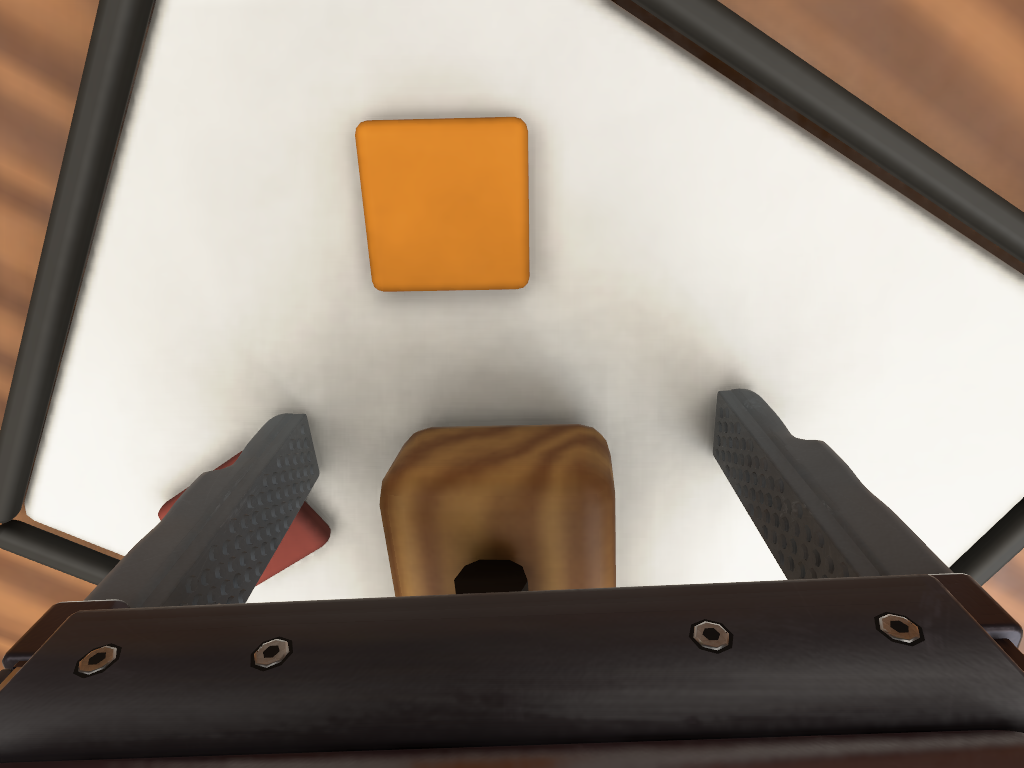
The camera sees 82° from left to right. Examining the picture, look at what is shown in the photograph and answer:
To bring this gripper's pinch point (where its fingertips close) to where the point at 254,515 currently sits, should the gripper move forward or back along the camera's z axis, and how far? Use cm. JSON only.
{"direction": "back", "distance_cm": 3.5}

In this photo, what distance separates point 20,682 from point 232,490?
6.1cm

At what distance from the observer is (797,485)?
4.51 inches

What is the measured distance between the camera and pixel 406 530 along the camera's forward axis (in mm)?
133

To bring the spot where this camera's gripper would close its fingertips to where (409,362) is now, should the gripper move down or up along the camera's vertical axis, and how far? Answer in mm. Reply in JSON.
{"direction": "up", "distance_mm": 19}

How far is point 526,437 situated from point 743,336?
0.203ft

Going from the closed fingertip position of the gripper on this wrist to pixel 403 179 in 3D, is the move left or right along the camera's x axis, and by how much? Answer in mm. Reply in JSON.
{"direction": "left", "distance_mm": 24}

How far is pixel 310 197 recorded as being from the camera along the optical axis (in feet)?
0.457

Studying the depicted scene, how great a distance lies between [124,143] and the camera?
0.446 ft

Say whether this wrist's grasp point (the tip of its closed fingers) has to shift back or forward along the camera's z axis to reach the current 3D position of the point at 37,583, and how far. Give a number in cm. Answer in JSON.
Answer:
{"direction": "forward", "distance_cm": 3.8}

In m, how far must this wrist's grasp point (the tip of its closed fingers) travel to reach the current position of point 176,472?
0.097

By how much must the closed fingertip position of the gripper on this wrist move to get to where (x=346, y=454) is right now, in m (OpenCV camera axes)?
(-0.047, 0.006, 0.003)

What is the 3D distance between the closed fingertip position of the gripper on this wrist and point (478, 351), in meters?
0.026

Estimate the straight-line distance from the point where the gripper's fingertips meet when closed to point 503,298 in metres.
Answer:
0.038

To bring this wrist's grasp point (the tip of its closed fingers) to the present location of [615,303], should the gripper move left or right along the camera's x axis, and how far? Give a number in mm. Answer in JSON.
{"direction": "right", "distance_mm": 26}

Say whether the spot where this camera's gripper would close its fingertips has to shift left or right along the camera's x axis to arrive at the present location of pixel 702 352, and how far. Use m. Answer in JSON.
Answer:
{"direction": "right", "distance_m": 0.050}

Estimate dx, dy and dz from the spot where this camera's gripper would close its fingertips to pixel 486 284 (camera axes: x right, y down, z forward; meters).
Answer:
(-0.006, -0.037, -0.024)

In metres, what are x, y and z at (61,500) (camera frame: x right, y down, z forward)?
(-0.133, 0.034, 0.174)

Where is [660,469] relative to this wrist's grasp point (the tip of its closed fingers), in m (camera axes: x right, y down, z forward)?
(0.042, 0.011, 0.004)

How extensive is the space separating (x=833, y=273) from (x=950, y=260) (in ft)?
0.091
